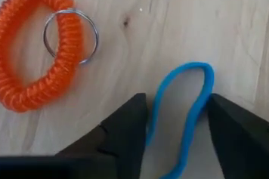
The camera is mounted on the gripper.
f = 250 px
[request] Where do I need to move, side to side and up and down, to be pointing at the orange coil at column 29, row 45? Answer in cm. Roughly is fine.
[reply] 6 left; 3 up
